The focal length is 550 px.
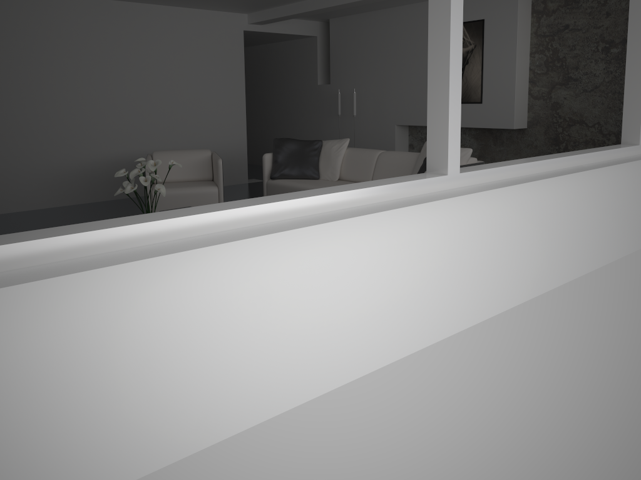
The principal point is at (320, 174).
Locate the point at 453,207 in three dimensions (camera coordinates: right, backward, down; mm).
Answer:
(678, -2807, 169)

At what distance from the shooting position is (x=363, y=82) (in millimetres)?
8246

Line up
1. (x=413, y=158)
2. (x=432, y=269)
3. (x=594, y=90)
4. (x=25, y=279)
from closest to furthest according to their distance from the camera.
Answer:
1. (x=25, y=279)
2. (x=432, y=269)
3. (x=413, y=158)
4. (x=594, y=90)

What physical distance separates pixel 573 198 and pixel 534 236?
1.65 ft

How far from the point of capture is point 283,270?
2139 millimetres

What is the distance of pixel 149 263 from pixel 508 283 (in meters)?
2.22

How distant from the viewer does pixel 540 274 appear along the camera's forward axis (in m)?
3.46

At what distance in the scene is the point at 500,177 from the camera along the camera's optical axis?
2.49 m

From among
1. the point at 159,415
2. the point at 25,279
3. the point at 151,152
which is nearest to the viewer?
the point at 25,279

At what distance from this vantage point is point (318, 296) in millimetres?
2268

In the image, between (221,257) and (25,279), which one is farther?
(221,257)

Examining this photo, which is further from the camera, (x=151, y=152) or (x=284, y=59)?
(x=284, y=59)

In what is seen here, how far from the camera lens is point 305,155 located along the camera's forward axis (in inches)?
239

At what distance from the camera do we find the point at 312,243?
7.29ft

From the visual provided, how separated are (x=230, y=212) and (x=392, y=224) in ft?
3.63

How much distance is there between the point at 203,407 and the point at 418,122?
19.7ft

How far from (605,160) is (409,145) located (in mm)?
4883

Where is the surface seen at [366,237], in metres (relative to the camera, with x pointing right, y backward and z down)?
(0.20, -2.42, 0.28)

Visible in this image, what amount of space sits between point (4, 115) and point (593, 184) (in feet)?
19.6

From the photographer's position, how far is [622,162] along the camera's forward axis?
3065 millimetres

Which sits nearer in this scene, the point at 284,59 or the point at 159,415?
the point at 159,415

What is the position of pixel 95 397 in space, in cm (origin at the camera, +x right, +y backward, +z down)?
(-70, -171, 69)

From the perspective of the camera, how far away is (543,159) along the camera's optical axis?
2770 mm
